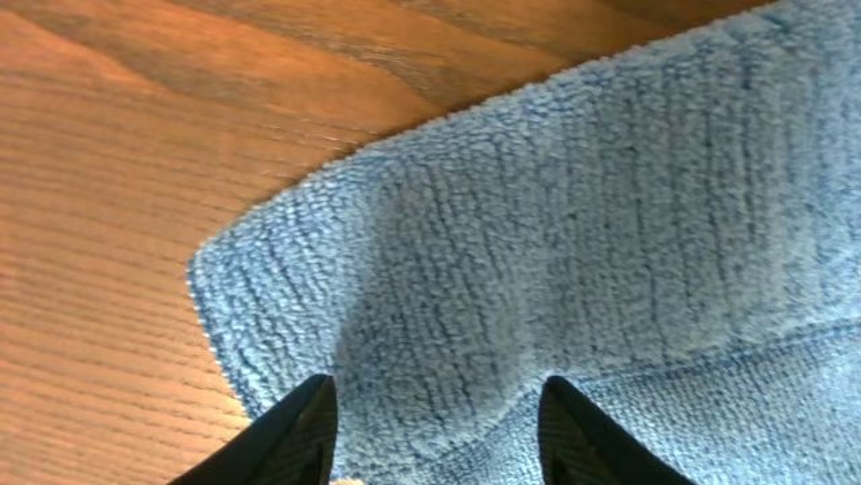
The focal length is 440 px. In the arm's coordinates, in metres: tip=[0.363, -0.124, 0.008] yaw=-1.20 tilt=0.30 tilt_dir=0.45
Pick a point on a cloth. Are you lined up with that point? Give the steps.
Cloth: pixel (596, 235)
Where the gripper would land: (431, 372)
Error right in the picture ≈ 0.038 m
Error up in the picture ≈ 0.035 m
Picture right, in the arm's axes = (cos(yaw), sin(yaw)) = (cos(-1.20), sin(-1.20)) = (0.362, -0.932)
Picture up, in the arm's axes = (-sin(yaw), cos(yaw)) = (0.932, 0.362)
Move = error right × picture right + error up × picture up = 0.038 × (0.362, -0.932) + 0.035 × (0.932, 0.362) = (0.046, -0.023) m
Goal = tip + move = (0.363, -0.124) + (0.046, -0.023) = (0.409, -0.147) m
Distance to move = √(0.046² + (-0.023)²) = 0.051 m
Lined up (within 0.02 m)? 0.051 ≥ 0.02, so no
